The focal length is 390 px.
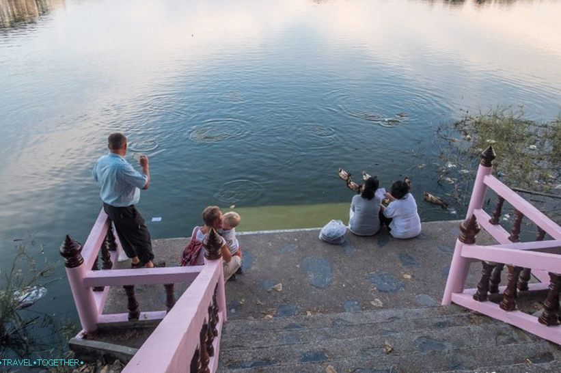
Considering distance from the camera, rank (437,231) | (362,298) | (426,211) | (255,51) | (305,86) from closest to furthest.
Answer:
1. (362,298)
2. (437,231)
3. (426,211)
4. (305,86)
5. (255,51)

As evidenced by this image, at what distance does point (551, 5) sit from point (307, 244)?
4197 cm

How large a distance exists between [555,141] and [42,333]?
48.7 ft

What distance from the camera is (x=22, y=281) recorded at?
25.3ft

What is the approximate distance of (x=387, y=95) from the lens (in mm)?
17344

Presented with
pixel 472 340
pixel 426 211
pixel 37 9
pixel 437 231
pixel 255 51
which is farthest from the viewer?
pixel 37 9

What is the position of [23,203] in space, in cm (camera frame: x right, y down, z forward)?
(-676, 44, 1036)

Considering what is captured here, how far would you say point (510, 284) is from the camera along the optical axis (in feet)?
13.5

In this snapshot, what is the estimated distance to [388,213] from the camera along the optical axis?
22.5 feet

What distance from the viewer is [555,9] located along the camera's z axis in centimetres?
3403

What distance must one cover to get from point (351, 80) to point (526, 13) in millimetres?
24991

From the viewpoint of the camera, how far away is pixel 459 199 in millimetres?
10359

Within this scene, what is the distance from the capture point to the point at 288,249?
6.60 meters

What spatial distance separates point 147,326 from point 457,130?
13.1 metres

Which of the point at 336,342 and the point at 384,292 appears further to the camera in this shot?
the point at 384,292

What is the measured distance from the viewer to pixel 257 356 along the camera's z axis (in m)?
3.84

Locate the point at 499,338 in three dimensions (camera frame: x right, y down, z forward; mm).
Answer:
(2252, 1566, 4055)

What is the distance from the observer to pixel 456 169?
11.9m

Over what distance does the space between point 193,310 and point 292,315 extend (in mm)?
2647

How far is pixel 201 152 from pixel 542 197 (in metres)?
9.69

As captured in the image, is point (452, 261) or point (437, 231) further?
point (437, 231)

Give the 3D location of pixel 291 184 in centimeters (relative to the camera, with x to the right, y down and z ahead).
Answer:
(31, -5, 1130)

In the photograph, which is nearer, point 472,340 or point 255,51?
point 472,340
